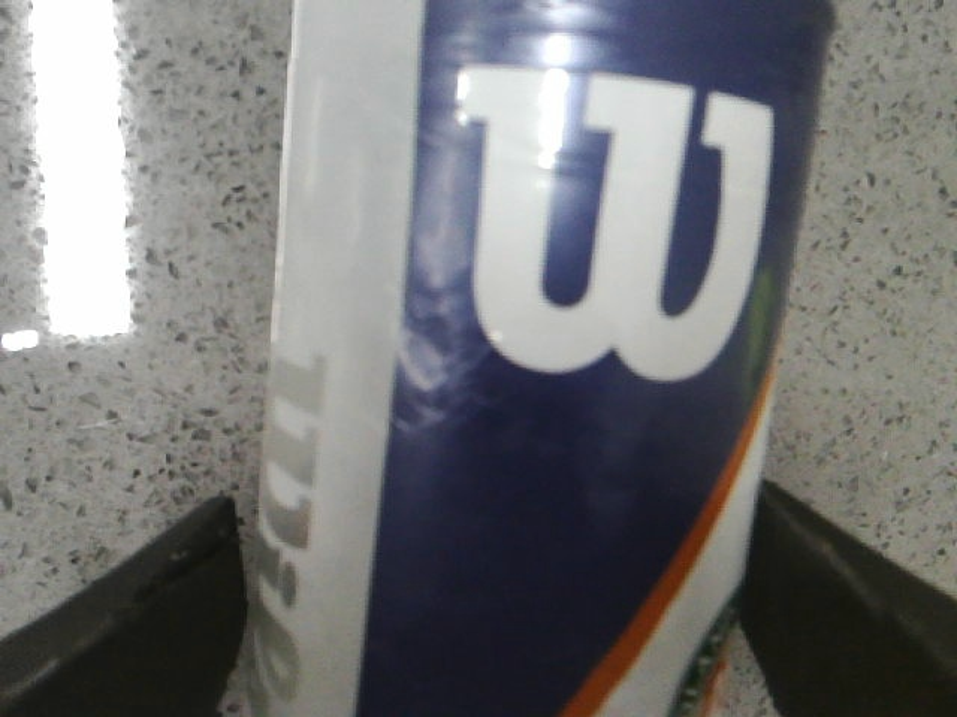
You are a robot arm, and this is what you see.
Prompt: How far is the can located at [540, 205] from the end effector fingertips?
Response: ~0.065 m.

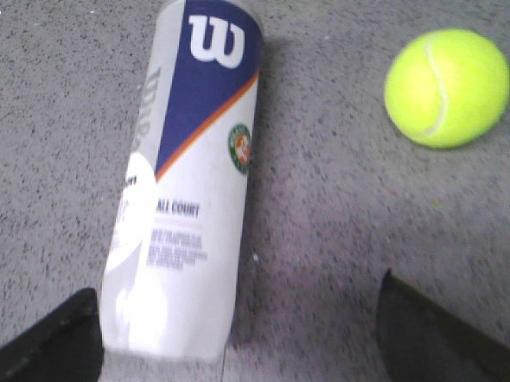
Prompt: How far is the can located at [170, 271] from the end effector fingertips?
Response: ~0.096 m.

